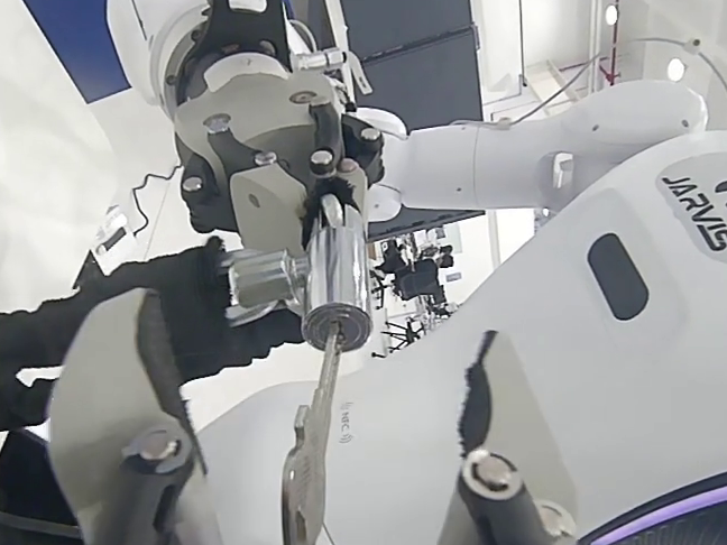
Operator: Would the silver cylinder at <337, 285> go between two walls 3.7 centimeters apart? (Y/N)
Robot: Y.
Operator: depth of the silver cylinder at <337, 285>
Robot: 14.2 centimeters.
